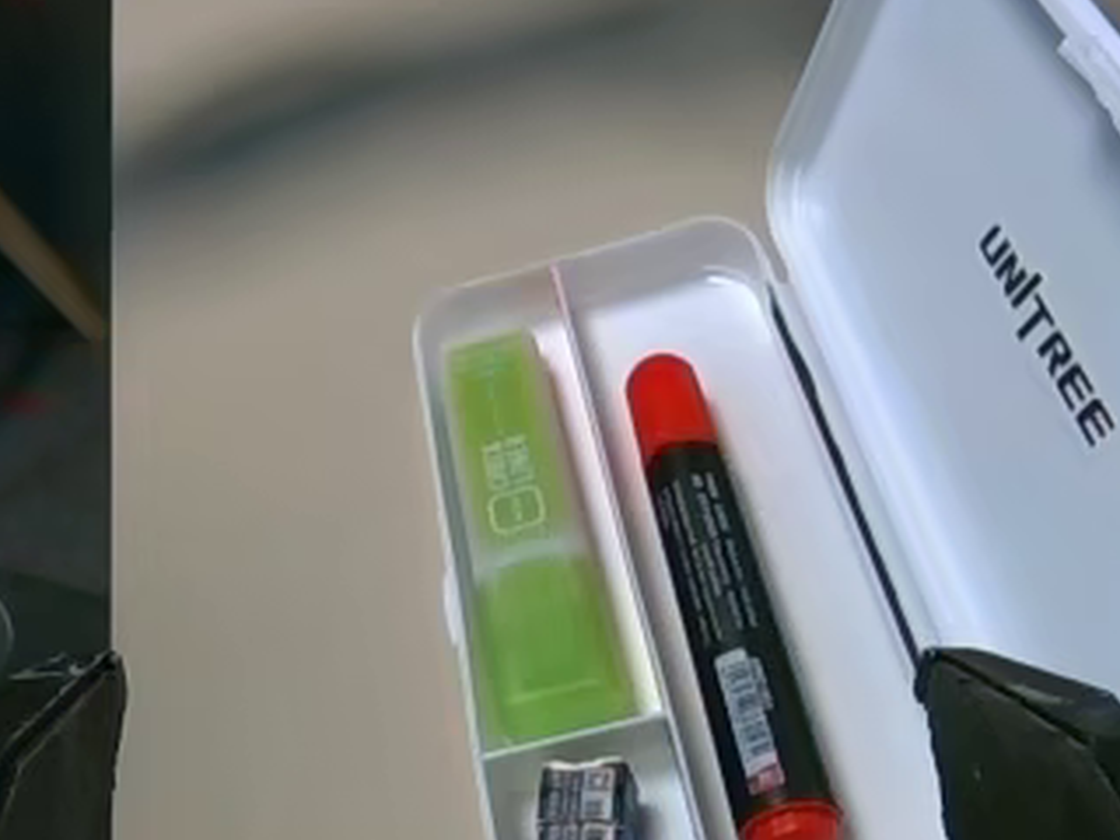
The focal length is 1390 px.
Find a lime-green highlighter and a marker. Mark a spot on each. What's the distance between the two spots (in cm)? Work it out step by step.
Lime-green highlighter: at (544, 624), depth ≈ 27.6 cm
Marker: at (754, 701), depth ≈ 24.8 cm
Difference across the image ≈ 3.8 cm
Depth difference = 27.6 - 24.8 = 2.8 cm
Distance = sqrt(difference across the image^2 + depth difference^2) = sqrt(3.8^2 + 2.8^2) = 4.7 cm
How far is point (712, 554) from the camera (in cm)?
26.9
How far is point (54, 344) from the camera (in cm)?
169.2
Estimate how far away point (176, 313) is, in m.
0.382
